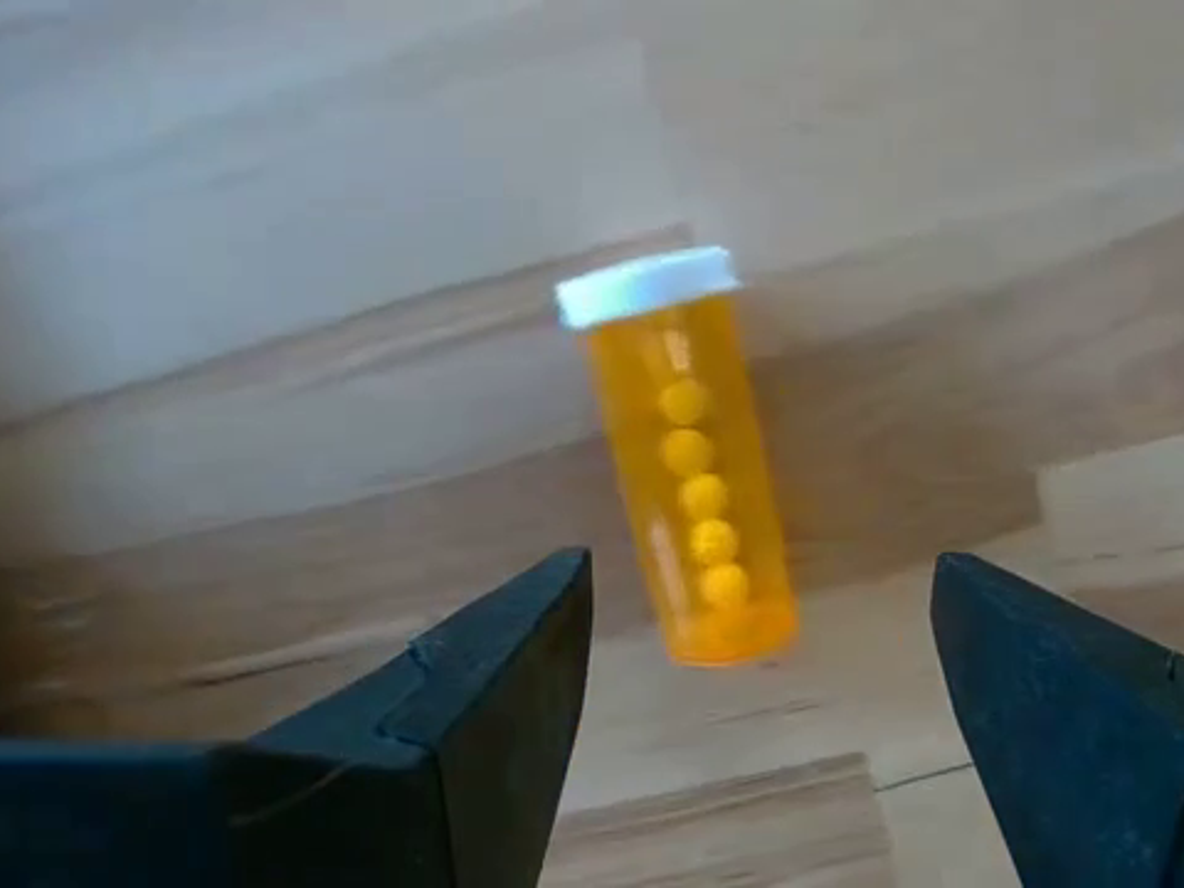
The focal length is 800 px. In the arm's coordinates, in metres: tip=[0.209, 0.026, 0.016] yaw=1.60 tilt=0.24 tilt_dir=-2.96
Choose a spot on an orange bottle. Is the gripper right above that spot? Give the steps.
Orange bottle: at (647, 307)
Going straight down, the gripper lands at: (772, 546)
Gap right in the picture ~ -0.019 m
Gap up in the picture ~ 0.039 m
Picture right, in the arm's axes = (cos(yaw), sin(yaw)) = (cos(1.60), sin(1.60)) = (-0.029, 1.000)
Picture up, in the arm's axes = (-sin(yaw), cos(yaw)) = (-1.000, -0.029)
Move = gap right * picture right + gap up * picture up = -0.019 * (-0.029, 1.000) + 0.039 * (-1.000, -0.029) = (-0.038, -0.020) m
Goal = tip + move = (0.209, 0.026) + (-0.038, -0.020) = (0.171, 0.006) m
Length of the move = sqrt((-0.038)**2 + (-0.020)**2) = 0.043 m
Lined up (within 0.02 m)? 0.043 >= 0.02, so no
